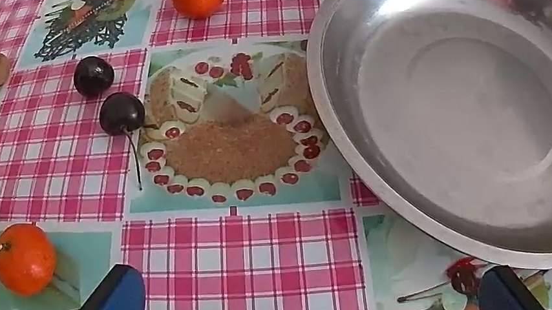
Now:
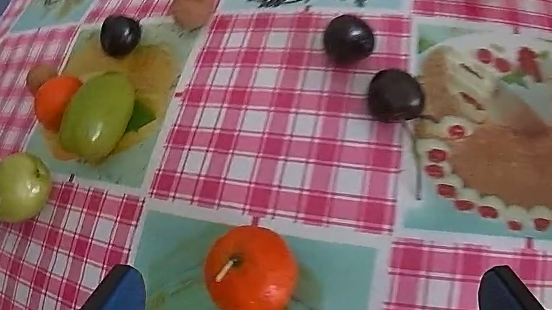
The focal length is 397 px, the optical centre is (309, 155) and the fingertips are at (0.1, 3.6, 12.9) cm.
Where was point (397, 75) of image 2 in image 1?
[119, 97]
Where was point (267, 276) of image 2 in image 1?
[25, 254]
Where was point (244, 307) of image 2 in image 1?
[17, 282]
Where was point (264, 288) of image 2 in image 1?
[26, 265]
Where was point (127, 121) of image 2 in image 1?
out of view
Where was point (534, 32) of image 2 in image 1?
[253, 39]
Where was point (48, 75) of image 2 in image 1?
out of view
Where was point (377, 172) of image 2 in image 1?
[111, 175]
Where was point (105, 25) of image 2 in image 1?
out of view
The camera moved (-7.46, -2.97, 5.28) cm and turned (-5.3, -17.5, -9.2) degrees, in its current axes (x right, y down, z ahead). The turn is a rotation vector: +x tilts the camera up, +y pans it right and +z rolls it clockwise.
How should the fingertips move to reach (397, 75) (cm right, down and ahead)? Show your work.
Match in image 1: (119, 97)
Lens distortion: too large to triangulate
Estimated depth ≈ 17.4 cm
Right of the camera ≈ 4.0 cm
Down from the camera ≈ -3.6 cm
From the fingertips = (right, down, depth) - fingertips = (4.0, -3.6, 17.4) - (0.1, 3.6, 12.9) = (3.9, -7.2, 4.5) cm
Between the fingers? no
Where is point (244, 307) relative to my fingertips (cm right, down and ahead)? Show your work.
Match in image 1: (17, 282)
Lens distortion: too large to triangulate
Estimated depth ≈ 13.8 cm
Right of the camera ≈ -2.4 cm
Down from the camera ≈ 5.7 cm
From the fingertips = (right, down, depth) - fingertips = (-2.4, 5.7, 13.8) - (0.1, 3.6, 12.9) = (-2.5, 2.1, 0.9) cm
Between the fingers? no
